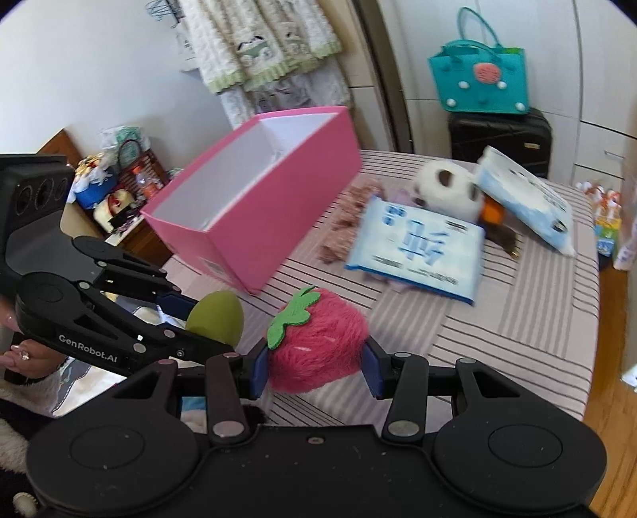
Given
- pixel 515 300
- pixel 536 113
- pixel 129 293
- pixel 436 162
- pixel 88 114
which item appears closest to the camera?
pixel 129 293

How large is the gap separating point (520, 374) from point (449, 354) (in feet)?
0.228

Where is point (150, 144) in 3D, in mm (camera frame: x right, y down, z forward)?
(-836, -672, 1233)

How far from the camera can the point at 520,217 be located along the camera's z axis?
10.14 inches

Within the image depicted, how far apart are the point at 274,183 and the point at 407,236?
158mm

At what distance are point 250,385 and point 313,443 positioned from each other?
4.8 centimetres

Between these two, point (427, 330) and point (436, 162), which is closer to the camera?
point (427, 330)

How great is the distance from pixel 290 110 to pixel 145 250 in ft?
3.048

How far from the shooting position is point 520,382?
194 millimetres

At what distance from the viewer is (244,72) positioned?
0.838 m

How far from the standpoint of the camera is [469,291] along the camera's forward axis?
0.252 metres

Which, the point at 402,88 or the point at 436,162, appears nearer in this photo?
the point at 436,162

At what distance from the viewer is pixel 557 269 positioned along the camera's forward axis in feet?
0.786

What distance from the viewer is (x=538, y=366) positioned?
0.195 meters

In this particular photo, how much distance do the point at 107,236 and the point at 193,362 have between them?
1253 millimetres

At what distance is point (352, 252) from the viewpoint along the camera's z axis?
28.7cm

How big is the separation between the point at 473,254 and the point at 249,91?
1.050 meters

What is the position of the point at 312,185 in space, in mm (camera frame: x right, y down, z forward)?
(-3, -119, 377)

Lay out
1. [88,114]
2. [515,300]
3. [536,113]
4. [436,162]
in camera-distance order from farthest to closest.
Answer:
[88,114] > [536,113] > [436,162] > [515,300]

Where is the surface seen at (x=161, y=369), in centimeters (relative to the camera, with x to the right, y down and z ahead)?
(-4.9, 2.9, 8.2)

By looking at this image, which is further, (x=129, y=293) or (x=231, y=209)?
(x=231, y=209)

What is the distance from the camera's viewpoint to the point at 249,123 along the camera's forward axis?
49.0 centimetres

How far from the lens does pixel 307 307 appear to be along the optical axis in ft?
0.469
